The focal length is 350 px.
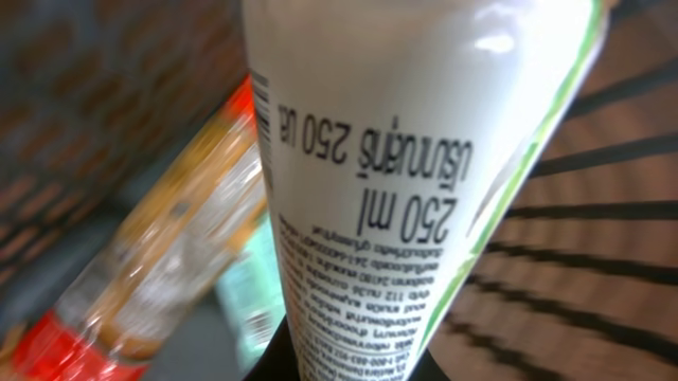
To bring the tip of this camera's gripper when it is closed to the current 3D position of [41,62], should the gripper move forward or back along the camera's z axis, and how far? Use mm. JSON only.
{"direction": "forward", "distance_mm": 41}

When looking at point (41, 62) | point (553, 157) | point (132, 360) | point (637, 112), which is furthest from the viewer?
point (132, 360)

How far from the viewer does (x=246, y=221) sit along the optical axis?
0.26m

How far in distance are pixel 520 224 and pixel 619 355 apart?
11.3cm

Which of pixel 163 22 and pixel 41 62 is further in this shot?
pixel 163 22

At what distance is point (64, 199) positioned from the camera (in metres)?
0.22

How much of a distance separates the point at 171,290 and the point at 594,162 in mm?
283

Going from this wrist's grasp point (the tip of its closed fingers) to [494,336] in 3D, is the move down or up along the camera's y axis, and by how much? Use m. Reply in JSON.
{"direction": "down", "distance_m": 0.052}

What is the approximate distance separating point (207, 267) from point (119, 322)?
0.214 ft

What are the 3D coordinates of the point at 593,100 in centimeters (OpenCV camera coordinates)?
(12.9, -4.7, 17.4)

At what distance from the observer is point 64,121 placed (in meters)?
0.17

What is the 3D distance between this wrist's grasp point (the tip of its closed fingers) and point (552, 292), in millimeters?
161

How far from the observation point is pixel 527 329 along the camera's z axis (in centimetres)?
19.1

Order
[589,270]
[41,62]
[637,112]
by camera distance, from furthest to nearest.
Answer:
[589,270], [637,112], [41,62]

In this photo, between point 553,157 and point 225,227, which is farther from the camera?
point 225,227

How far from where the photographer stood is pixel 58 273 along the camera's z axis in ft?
0.86

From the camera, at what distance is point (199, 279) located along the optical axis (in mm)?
252

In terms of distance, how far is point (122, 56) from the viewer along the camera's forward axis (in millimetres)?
164

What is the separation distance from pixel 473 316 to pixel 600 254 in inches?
3.28

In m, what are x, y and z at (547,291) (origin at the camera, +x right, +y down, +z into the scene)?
(0.121, 0.058, 0.200)

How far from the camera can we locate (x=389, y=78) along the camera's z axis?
0.133 feet

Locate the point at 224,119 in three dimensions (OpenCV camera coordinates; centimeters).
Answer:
(-8.8, -5.5, 26.0)

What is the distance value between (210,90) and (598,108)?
24.3cm

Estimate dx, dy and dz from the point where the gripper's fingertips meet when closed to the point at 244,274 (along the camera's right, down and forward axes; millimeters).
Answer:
(-76, 32, 178)

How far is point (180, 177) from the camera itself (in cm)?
25.0

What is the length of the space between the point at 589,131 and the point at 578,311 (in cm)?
9.7

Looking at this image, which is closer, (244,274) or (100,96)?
(100,96)
